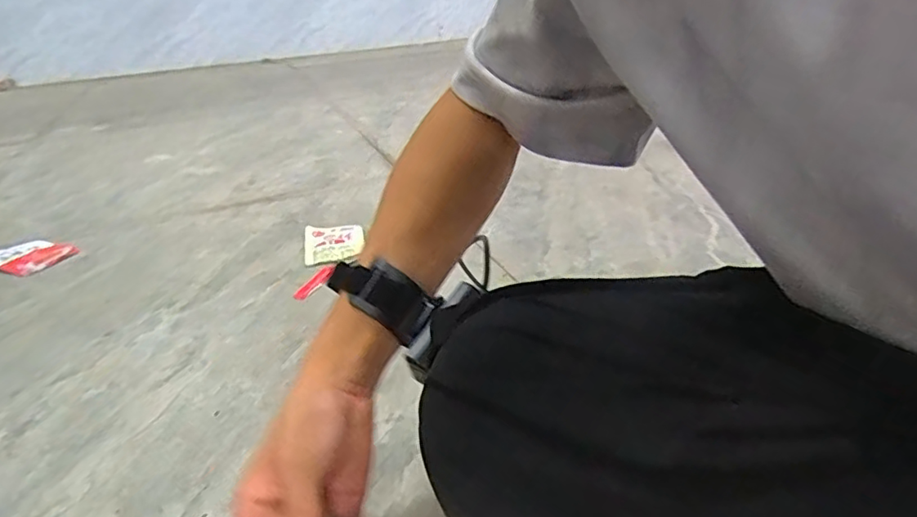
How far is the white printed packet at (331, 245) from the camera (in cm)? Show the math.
Endpoints: (303, 245), (364, 245)
Physical span ~ 9.1 cm
Span in pixels = 364 - 303 = 61 px
Focal length ~ 580 px
Distance = focal length * physical span / span in pixels = 580 * 9.1 / 61 = 86.5 cm
